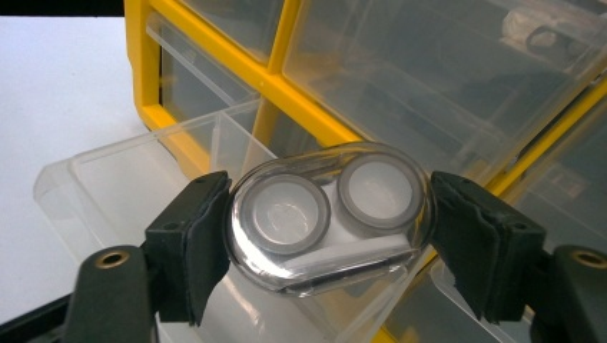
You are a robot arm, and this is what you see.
Question: In this picture, how far from the camera is pixel (181, 273)?
Answer: 2.6 in

Question: Give me the range from the camera to pixel (262, 202).
Answer: 3.0 in

Question: Depth-wise, which is further back, pixel (513, 42) or pixel (285, 329)?
Answer: pixel (285, 329)

Question: Between pixel (402, 25) and pixel (158, 115), which is at greater depth?
Answer: pixel (158, 115)

Question: What's the length of the vector from pixel (262, 202) to pixel (181, 273)?
Answer: 0.9 in

Question: Give me the range from the camera to pixel (516, 29).
Answer: 3.8 in

